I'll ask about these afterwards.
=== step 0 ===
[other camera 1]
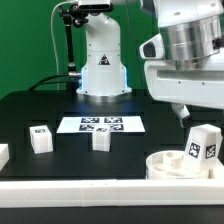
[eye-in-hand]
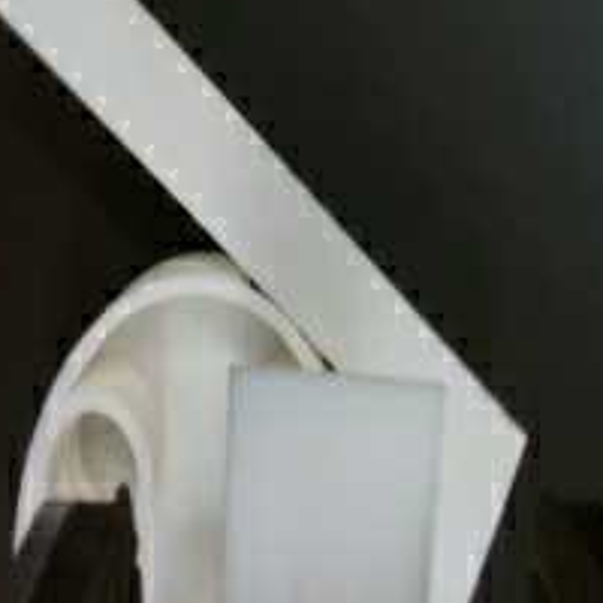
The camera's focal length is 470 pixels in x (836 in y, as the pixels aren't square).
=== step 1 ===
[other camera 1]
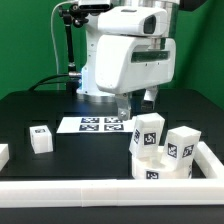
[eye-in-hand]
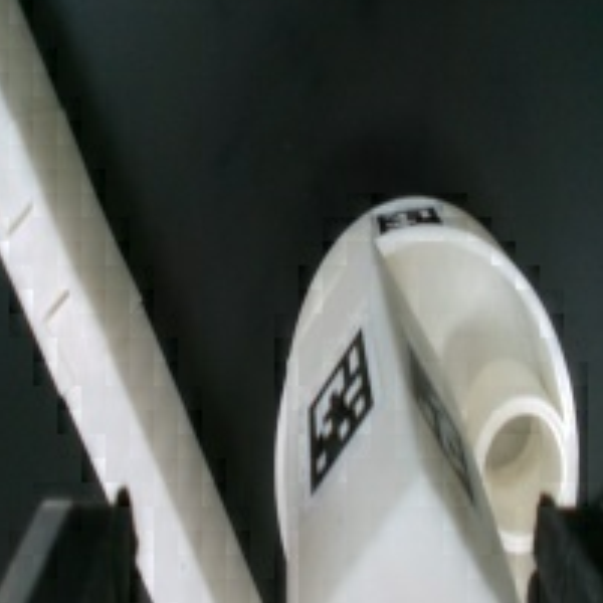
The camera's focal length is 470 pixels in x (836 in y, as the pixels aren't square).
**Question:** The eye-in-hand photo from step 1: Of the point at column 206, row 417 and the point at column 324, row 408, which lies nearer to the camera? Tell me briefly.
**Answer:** Going with the point at column 324, row 408.

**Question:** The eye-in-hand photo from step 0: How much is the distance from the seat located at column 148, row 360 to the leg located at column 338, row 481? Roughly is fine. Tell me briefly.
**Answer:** approx 10 cm

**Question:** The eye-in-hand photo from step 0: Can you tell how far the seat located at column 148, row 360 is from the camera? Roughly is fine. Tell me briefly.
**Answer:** Maybe 16 cm.

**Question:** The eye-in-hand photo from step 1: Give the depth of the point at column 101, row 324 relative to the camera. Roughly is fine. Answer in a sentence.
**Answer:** The camera is 16 cm from the point at column 101, row 324.

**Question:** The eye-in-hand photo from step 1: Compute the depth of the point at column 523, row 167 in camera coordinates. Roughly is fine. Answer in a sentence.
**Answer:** I'd estimate 17 cm.

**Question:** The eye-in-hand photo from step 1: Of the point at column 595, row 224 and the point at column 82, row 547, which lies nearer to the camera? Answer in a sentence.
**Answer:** The point at column 82, row 547 is closer.

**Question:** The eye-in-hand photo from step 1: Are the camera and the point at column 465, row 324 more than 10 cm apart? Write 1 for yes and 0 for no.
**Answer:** 1

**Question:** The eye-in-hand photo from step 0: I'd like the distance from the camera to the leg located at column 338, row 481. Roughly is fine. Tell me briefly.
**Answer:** About 8 cm from the camera.

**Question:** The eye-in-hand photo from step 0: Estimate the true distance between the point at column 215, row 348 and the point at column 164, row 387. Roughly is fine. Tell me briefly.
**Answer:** Just about 2 cm.

